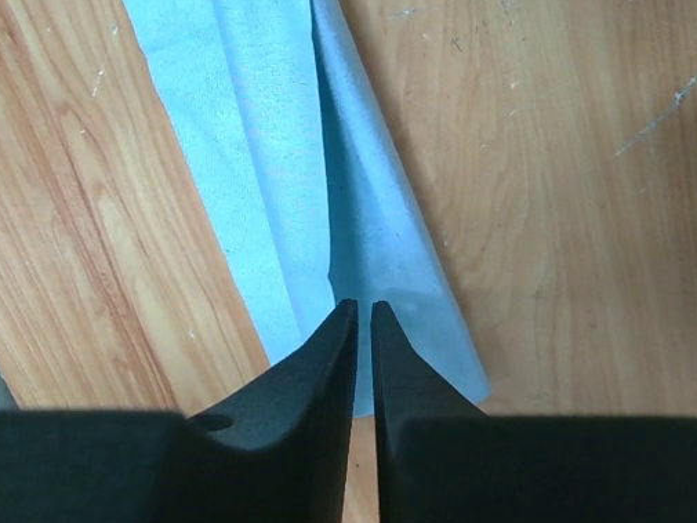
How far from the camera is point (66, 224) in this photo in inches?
7.46

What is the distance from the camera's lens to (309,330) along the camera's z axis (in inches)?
6.46

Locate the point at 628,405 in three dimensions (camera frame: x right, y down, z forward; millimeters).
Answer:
(77, 39, 158)

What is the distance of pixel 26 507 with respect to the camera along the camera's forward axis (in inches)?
1.26

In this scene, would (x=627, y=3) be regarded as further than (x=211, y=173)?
No

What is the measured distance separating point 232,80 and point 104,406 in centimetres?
13.3

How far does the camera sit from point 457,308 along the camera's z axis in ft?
0.518

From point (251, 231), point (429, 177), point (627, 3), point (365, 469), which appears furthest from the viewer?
point (365, 469)

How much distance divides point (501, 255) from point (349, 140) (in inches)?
1.95

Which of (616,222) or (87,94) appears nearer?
(616,222)

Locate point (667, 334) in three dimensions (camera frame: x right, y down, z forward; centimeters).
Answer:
(8.2, 1.9, 14.8)

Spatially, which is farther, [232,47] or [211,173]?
[211,173]

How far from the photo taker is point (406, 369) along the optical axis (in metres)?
0.099

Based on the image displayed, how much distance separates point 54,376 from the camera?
0.714ft

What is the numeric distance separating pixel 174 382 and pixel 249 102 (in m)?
0.105

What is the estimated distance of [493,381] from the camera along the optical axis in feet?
0.550

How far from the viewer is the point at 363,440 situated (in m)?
0.189

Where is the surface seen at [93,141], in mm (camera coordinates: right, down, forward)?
(-74, -35, 175)

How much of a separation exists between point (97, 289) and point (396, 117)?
4.49 inches

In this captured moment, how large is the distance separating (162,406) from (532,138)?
0.492ft

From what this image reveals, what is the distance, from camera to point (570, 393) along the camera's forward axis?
16.2 cm

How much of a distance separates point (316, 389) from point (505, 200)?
0.079 metres

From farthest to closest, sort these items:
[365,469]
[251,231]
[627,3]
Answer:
[365,469], [251,231], [627,3]
